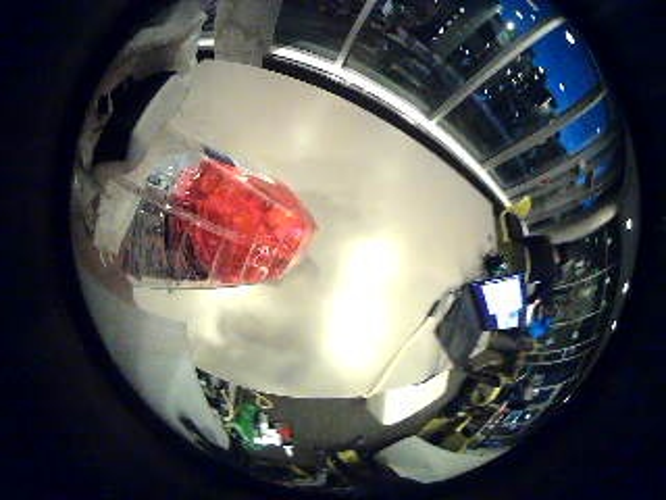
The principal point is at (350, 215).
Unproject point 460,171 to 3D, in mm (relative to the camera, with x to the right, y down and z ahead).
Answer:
(1665, -596, 2123)

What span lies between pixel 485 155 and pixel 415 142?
2.41 m

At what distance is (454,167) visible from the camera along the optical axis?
2.10 m

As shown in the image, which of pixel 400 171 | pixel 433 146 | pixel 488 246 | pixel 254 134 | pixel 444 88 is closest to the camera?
pixel 254 134

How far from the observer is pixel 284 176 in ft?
1.21

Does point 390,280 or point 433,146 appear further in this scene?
point 433,146

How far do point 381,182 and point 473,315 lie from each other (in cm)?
66.9

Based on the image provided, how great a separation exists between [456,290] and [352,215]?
1.628 feet

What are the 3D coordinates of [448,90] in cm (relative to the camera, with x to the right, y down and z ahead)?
(108.4, -138.1, 133.7)

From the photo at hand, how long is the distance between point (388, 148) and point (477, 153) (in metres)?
2.45

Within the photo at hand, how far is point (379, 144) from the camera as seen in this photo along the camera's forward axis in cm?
55.4

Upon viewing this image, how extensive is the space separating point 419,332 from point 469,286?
0.31m

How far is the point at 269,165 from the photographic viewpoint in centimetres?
35.9

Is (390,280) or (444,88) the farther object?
(444,88)

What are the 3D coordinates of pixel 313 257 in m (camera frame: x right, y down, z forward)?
(-0.094, 0.106, 0.336)

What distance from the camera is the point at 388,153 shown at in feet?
1.83

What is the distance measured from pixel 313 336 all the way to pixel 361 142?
1.882ft

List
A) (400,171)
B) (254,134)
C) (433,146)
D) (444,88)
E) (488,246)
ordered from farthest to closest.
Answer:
(433,146)
(444,88)
(488,246)
(400,171)
(254,134)

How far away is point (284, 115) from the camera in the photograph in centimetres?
42.2

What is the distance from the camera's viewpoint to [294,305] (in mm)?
285

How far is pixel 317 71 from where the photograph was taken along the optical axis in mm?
1186

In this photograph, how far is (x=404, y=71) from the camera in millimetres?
1305

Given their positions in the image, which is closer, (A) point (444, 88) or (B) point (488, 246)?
(B) point (488, 246)
